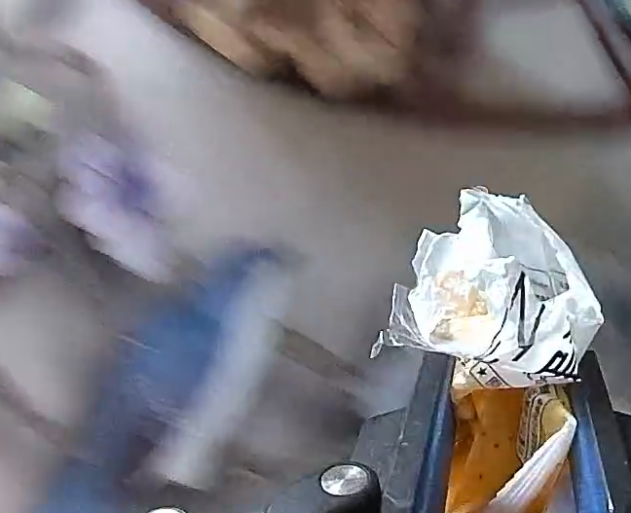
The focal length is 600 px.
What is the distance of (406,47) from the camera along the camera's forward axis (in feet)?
0.622

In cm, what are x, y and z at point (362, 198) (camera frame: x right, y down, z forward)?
(1.5, -1.9, 19.1)

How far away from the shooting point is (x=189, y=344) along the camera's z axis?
0.181m

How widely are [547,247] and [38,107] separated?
19.0 cm

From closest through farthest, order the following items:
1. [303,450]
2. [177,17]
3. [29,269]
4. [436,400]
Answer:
[436,400], [303,450], [29,269], [177,17]

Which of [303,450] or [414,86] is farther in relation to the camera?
[414,86]

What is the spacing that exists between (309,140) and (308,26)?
38 millimetres

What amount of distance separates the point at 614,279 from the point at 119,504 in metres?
0.175

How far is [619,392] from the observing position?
16.8 centimetres

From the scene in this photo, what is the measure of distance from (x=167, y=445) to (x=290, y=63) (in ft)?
0.418

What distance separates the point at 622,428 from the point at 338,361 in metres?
0.101

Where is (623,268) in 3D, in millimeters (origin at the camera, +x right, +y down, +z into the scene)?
(101, 5, 180)

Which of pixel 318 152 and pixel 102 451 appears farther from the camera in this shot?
pixel 318 152

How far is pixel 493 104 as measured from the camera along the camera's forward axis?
0.654 feet

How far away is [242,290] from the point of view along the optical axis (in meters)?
0.185

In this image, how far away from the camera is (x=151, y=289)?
7.34 inches

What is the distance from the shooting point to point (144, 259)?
0.190 meters

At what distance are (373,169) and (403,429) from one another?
0.380 feet

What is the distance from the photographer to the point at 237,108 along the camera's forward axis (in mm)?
203

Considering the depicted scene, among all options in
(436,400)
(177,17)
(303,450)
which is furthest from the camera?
(177,17)

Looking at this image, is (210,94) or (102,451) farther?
(210,94)

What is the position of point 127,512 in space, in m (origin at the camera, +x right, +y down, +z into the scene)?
(-0.062, 0.077, 0.167)

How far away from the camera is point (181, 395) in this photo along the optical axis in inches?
6.96
